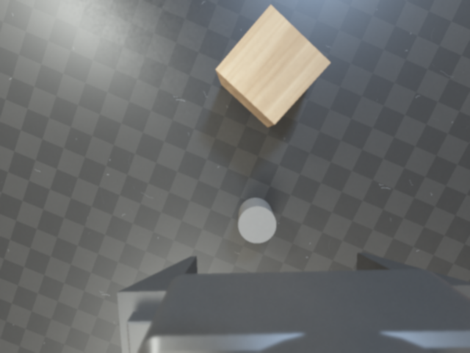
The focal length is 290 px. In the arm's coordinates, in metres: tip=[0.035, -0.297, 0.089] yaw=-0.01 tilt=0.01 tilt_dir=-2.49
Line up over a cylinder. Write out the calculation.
Cylinder: pixel (256, 220)
Spot straight below the gripper: (266, 229)
Gap right in the picture ≈ -0.007 m
Gap up in the picture ≈ 0.006 m
Picture right, in the arm's axes = (cos(yaw), sin(yaw)) = (cos(-0.01), sin(-0.01)) = (1.000, -0.010)
Picture up, in the arm's axes = (-sin(yaw), cos(yaw)) = (0.010, 1.000)
Move = gap right * picture right + gap up * picture up = -0.007 * (1.000, -0.010) + 0.006 * (0.010, 1.000) = (-0.007, 0.006) m
New position = tip + move = (0.035, -0.297) + (-0.007, 0.006) = (0.028, -0.291) m
Length of the move = sqrt((-0.007)^2 + 0.006^2) = 0.009 m
Lined up to begin with (within 0.02 m)? 0.009 < 0.02, so yes
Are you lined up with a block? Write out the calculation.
Block: pixel (271, 67)
Spot straight below the gripper: (266, 229)
Gap right in the picture ≈ 0.003 m
Gap up in the picture ≈ 0.101 m
Picture right, in the arm's axes = (cos(yaw), sin(yaw)) = (cos(-0.01), sin(-0.01)) = (1.000, -0.010)
Picture up, in the arm's axes = (-sin(yaw), cos(yaw)) = (0.010, 1.000)
Move = gap right * picture right + gap up * picture up = 0.003 * (1.000, -0.010) + 0.101 * (0.010, 1.000) = (0.004, 0.101) m
New position = tip + move = (0.035, -0.297) + (0.004, 0.101) = (0.039, -0.196) m
Length of the move = sqrt(0.004^2 + 0.101^2) = 0.101 m
Lined up (within 0.02 m)? 0.101 >= 0.02, so no
